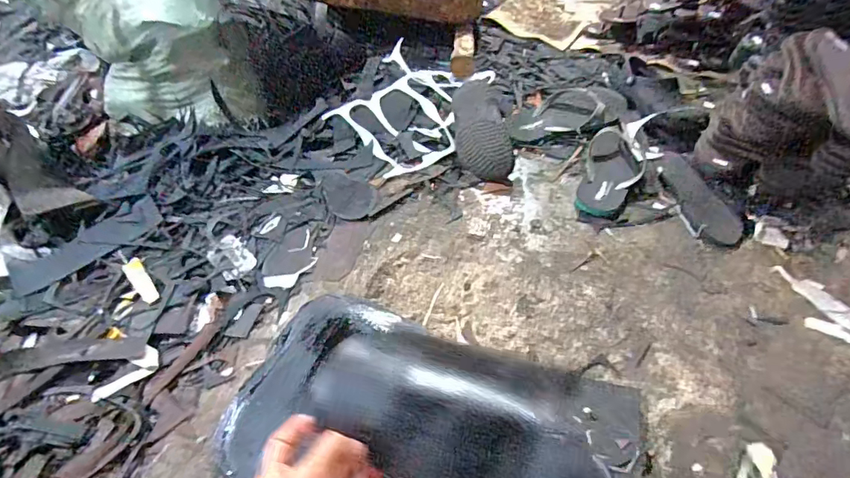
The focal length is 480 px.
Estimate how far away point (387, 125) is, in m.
1.05
